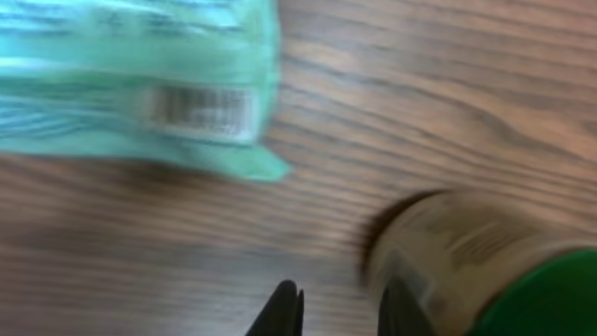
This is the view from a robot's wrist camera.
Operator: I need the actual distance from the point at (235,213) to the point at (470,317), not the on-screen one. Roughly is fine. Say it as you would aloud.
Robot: Eighty millimetres
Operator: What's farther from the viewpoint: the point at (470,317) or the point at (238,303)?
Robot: The point at (238,303)
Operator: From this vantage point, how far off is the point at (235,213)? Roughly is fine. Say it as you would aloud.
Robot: One hundred thirty-four millimetres
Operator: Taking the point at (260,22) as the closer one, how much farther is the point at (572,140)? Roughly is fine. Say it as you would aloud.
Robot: Twenty-eight millimetres
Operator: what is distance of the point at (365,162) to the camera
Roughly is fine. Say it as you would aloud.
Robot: One hundred thirty-nine millimetres
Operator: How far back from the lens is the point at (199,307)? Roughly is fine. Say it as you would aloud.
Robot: One hundred thirty-eight millimetres
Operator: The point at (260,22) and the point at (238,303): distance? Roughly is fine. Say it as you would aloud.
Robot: Ninety-six millimetres
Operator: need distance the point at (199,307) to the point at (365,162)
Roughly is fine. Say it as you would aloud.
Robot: Seventy-seven millimetres
